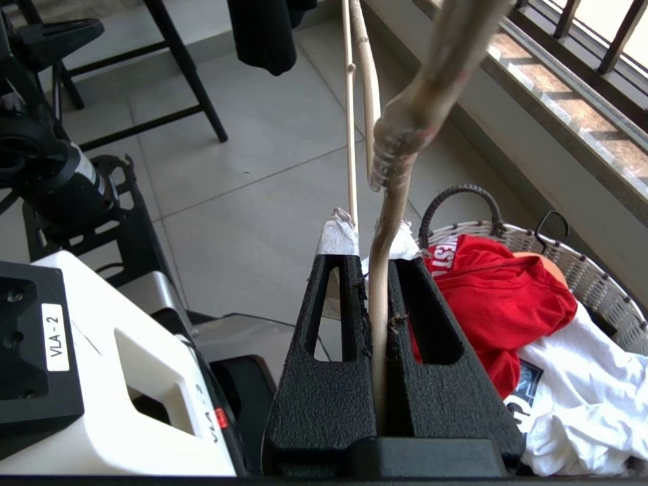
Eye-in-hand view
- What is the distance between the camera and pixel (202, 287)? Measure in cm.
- about 103.7 centimetres
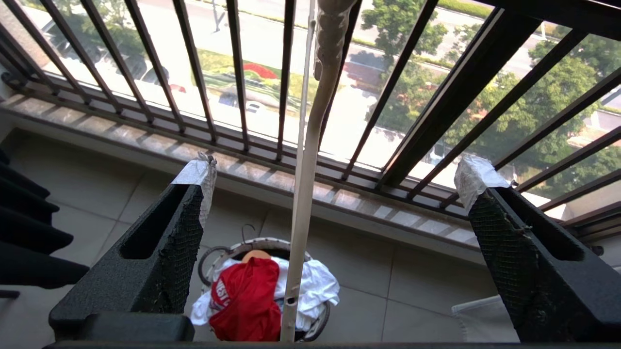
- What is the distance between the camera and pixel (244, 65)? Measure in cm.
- about 82.7 centimetres
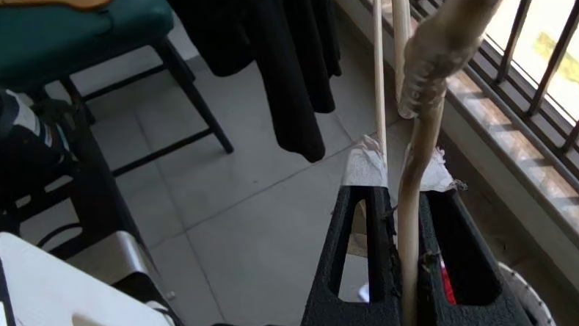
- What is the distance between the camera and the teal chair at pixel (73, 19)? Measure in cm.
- about 113.1 centimetres
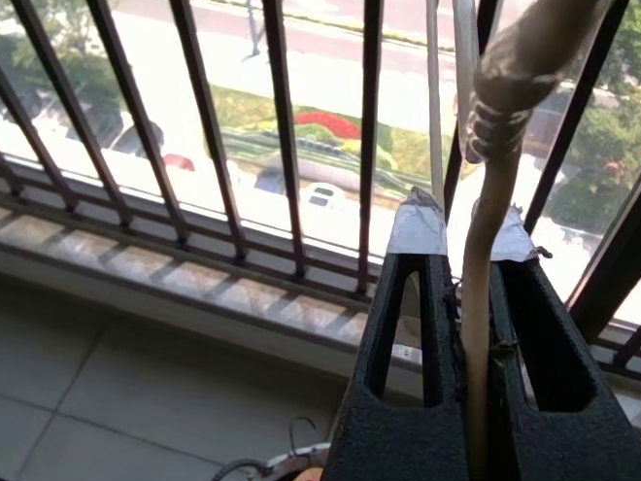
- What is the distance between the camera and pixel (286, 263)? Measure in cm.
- about 125.0 centimetres
